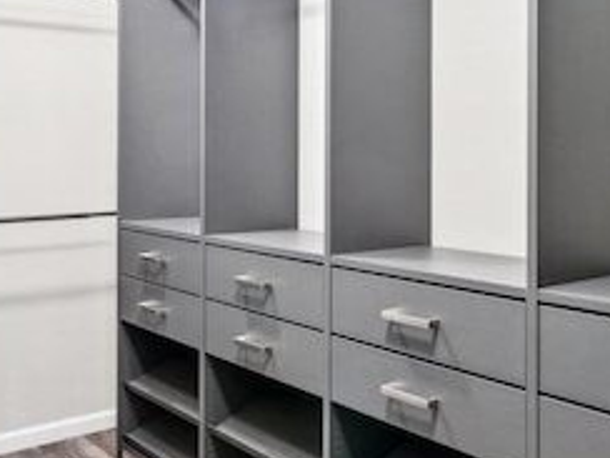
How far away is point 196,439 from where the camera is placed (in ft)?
8.95

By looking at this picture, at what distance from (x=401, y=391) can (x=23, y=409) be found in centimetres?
203

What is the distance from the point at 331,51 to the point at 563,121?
58cm

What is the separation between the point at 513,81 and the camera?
80.4 inches

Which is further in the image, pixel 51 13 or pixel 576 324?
pixel 51 13

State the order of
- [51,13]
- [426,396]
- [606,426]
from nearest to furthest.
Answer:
[606,426], [426,396], [51,13]

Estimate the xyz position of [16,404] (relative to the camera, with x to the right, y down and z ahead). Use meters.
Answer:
(-1.22, 0.73, 3.18)

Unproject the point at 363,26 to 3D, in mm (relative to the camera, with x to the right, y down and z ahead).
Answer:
(148, -532, 1986)

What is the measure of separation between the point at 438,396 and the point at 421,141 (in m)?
0.74

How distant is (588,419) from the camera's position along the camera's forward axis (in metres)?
1.49

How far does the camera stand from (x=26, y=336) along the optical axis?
318 centimetres

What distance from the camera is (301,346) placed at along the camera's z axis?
6.81 feet

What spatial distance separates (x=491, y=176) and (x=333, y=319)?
58 centimetres

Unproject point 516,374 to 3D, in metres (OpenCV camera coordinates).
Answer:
(0.40, 0.27, 1.59)

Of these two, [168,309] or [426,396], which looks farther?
[168,309]

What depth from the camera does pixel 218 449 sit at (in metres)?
2.45

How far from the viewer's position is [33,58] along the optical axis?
3.07 m

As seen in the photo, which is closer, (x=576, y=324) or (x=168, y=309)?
(x=576, y=324)

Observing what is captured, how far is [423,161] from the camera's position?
2187mm

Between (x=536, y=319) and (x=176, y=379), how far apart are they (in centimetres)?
158

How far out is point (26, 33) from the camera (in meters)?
3.04

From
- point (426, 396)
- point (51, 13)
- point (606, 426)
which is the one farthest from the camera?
point (51, 13)

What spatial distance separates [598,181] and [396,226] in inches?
22.1
